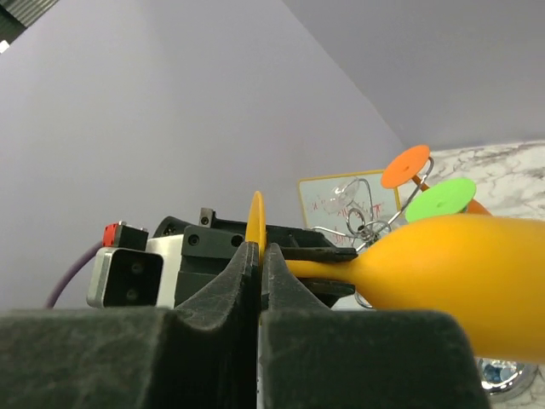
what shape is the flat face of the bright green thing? It's round, seen as an oval from this angle.
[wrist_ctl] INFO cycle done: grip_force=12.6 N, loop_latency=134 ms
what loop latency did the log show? The loop latency was 134 ms.
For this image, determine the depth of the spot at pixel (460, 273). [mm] 136
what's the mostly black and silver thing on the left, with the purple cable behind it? It's another robot gripper.
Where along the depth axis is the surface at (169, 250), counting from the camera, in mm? 243
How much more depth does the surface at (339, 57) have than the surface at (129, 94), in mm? 180
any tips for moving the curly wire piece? Go slowly, don't snag or bend the wire.
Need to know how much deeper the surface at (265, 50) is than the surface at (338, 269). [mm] 700
